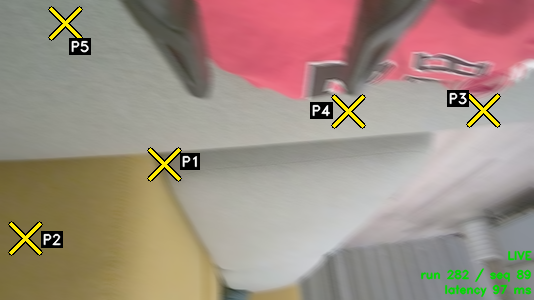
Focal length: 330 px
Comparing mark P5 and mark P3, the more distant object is mark P3.
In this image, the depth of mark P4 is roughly 38 centimetres.
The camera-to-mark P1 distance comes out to 64 centimetres.
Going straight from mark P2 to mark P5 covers 38 centimetres.
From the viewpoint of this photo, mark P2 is 47 centimetres away.
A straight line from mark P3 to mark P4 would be 21 centimetres long.
